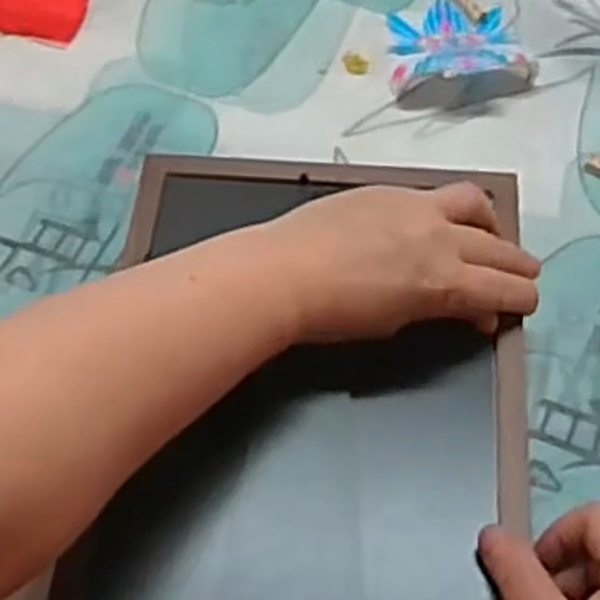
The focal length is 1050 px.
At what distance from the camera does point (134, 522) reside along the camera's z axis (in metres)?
0.448

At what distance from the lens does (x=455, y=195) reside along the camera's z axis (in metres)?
0.491

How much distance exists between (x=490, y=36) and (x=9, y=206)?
1.056 ft

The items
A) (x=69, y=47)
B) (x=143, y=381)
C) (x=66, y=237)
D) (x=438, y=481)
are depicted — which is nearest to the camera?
(x=143, y=381)

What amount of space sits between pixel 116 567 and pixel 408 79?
354 mm

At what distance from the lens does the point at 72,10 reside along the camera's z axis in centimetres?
69.1

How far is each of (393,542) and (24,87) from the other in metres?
0.382

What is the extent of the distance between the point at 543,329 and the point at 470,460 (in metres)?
0.119

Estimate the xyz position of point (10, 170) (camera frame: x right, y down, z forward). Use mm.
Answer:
(-172, -77, 620)

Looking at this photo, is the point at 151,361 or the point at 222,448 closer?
the point at 151,361

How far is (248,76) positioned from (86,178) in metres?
0.127

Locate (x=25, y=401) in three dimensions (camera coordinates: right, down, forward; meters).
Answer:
(-0.093, 0.034, 0.354)

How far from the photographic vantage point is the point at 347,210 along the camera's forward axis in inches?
18.60

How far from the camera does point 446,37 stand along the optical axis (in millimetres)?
678

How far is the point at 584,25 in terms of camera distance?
0.667 m

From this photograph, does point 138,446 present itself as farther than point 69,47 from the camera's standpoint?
No

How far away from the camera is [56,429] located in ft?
1.181

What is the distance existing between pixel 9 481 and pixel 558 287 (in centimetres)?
33.4

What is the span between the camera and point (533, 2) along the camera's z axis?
2.260 ft

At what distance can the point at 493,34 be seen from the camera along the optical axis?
68.0cm

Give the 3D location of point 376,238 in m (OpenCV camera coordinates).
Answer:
(0.033, -0.027, 0.457)

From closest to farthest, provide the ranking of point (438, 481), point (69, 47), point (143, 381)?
1. point (143, 381)
2. point (438, 481)
3. point (69, 47)
